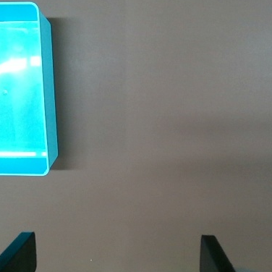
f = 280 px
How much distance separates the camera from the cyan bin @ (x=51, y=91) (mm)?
around 592mm

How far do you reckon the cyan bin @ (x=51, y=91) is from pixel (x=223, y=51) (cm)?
around 37.8cm

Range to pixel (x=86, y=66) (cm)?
around 61.4cm

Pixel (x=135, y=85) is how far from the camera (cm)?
around 62.0cm

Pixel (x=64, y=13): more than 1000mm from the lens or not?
no

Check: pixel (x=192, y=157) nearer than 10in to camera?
no

